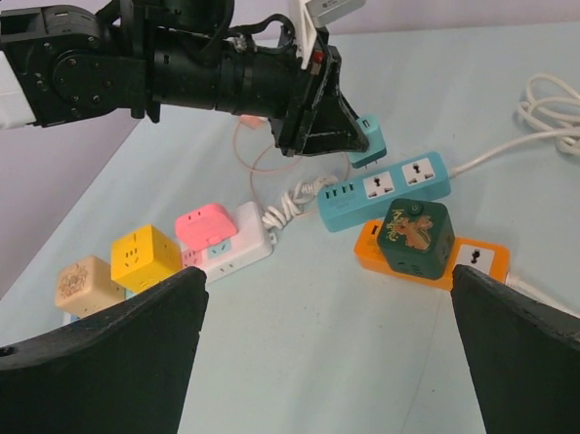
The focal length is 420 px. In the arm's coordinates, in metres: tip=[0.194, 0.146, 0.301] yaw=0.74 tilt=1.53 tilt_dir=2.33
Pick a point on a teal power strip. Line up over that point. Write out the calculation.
Teal power strip: at (352, 202)
Where the gripper would land: (444, 431)
Error right in the picture: about -0.064 m
Error up in the picture: about 0.252 m
Picture right, in the arm's axes = (cos(yaw), sin(yaw)) = (cos(0.74), sin(0.74)) = (0.738, 0.674)
Picture up, in the arm's axes = (-sin(yaw), cos(yaw)) = (-0.674, 0.738)
Move = error right * picture right + error up * picture up = -0.064 * (0.738, 0.674) + 0.252 * (-0.674, 0.738) = (-0.217, 0.143) m
Goal = tip + move = (0.194, 0.146) + (-0.217, 0.143) = (-0.023, 0.289) m
Length of the move = sqrt((-0.217)^2 + 0.143^2) = 0.260 m
Lined up before the move (within 0.02 m)? 0.260 >= 0.02, so no
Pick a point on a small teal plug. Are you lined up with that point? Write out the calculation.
Small teal plug: at (376, 152)
Where the gripper would land: (444, 431)
Error right in the picture: about -0.016 m
Error up in the picture: about 0.253 m
Picture right, in the arm's axes = (cos(yaw), sin(yaw)) = (cos(0.74), sin(0.74)) = (0.738, 0.674)
Picture up, in the arm's axes = (-sin(yaw), cos(yaw)) = (-0.674, 0.738)
Move = error right * picture right + error up * picture up = -0.016 * (0.738, 0.674) + 0.253 * (-0.674, 0.738) = (-0.182, 0.176) m
Goal = tip + move = (0.194, 0.146) + (-0.182, 0.176) = (0.012, 0.322) m
Length of the move = sqrt((-0.182)^2 + 0.176^2) = 0.253 m
Lined up (within 0.02 m)? 0.253 >= 0.02, so no
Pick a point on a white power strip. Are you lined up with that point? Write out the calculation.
White power strip: at (247, 248)
Where the gripper would land: (444, 431)
Error right in the picture: about -0.201 m
Error up in the picture: about 0.215 m
Picture right, in the arm's axes = (cos(yaw), sin(yaw)) = (cos(0.74), sin(0.74)) = (0.738, 0.674)
Picture up, in the arm's axes = (-sin(yaw), cos(yaw)) = (-0.674, 0.738)
Move = error right * picture right + error up * picture up = -0.201 * (0.738, 0.674) + 0.215 * (-0.674, 0.738) = (-0.293, 0.023) m
Goal = tip + move = (0.194, 0.146) + (-0.293, 0.023) = (-0.099, 0.169) m
Length of the move = sqrt((-0.293)^2 + 0.023^2) = 0.294 m
Lined up (within 0.02 m)? 0.294 >= 0.02, so no
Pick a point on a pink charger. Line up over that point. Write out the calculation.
Pink charger: at (203, 226)
Where the gripper would land: (444, 431)
Error right in the picture: about -0.240 m
Error up in the picture: about 0.229 m
Picture right, in the arm's axes = (cos(yaw), sin(yaw)) = (cos(0.74), sin(0.74)) = (0.738, 0.674)
Picture up, in the arm's axes = (-sin(yaw), cos(yaw)) = (-0.674, 0.738)
Move = error right * picture right + error up * picture up = -0.240 * (0.738, 0.674) + 0.229 * (-0.674, 0.738) = (-0.331, 0.007) m
Goal = tip + move = (0.194, 0.146) + (-0.331, 0.007) = (-0.137, 0.153) m
Length of the move = sqrt((-0.331)^2 + 0.007^2) = 0.331 m
Lined up before the move (within 0.02 m)? 0.331 >= 0.02, so no
